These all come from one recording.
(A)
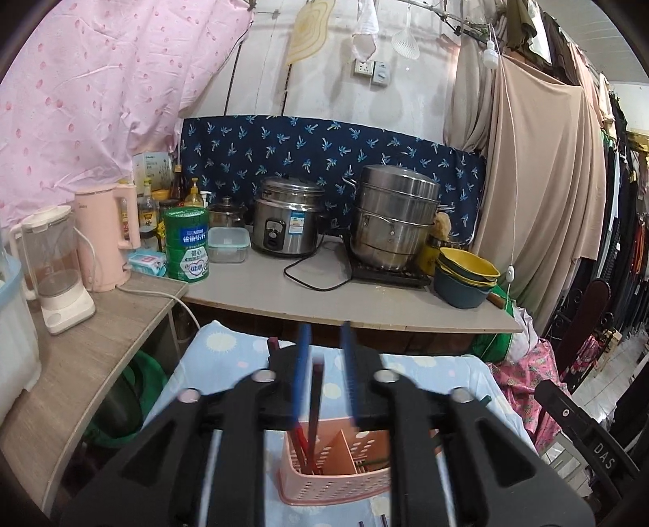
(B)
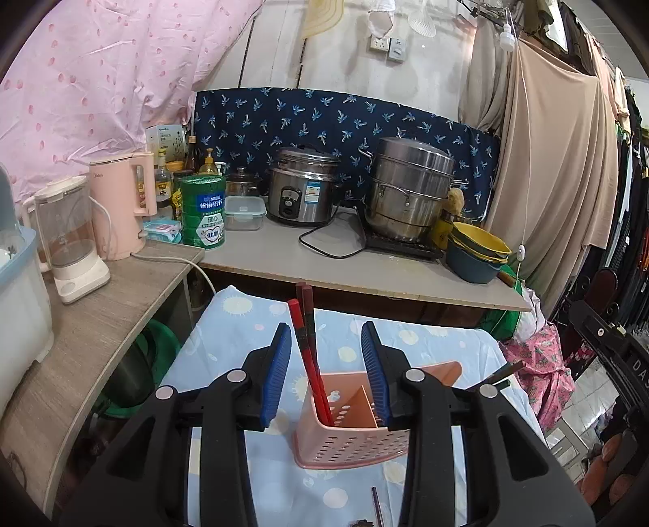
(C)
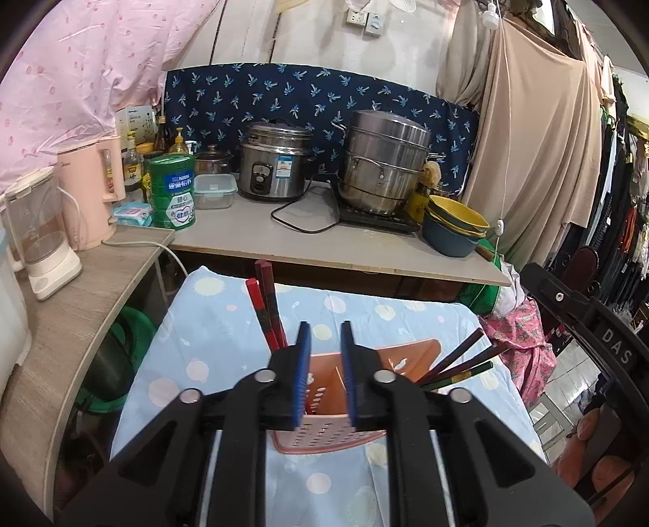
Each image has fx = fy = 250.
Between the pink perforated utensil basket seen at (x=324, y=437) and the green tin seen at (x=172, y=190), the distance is 59.2 cm.
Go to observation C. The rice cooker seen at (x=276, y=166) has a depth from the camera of 74.2 cm.
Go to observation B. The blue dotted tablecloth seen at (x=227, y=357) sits 36.4 cm from the camera.
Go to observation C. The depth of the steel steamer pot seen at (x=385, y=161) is 68.3 cm.
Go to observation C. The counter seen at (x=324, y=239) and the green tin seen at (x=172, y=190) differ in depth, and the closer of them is the green tin.
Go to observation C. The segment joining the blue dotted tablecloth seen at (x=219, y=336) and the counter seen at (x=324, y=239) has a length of 39.7 cm.
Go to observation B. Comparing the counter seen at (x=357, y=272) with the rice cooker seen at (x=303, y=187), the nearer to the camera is the counter.
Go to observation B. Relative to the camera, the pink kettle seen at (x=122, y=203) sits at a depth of 41.6 cm.
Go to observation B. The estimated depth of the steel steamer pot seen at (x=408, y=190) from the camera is 70.1 cm.
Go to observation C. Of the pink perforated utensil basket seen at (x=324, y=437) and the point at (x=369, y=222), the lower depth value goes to the pink perforated utensil basket seen at (x=324, y=437).
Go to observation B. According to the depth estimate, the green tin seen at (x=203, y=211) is 56.9 cm from the camera.
